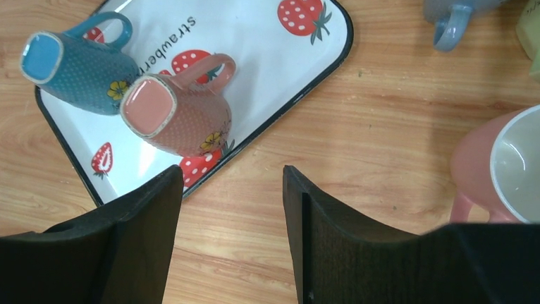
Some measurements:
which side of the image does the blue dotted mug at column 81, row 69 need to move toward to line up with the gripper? right
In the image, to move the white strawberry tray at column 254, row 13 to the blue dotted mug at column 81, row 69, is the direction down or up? down
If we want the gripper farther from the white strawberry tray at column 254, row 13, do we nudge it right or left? left
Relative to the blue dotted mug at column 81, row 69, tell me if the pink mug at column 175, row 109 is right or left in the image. right
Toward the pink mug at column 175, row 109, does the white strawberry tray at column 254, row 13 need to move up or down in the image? down
